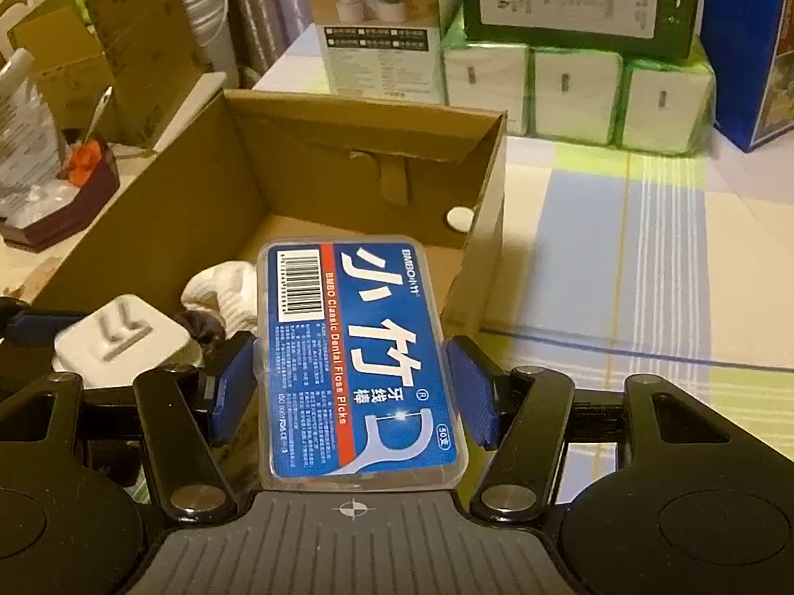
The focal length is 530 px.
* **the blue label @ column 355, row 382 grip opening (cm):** 4.4
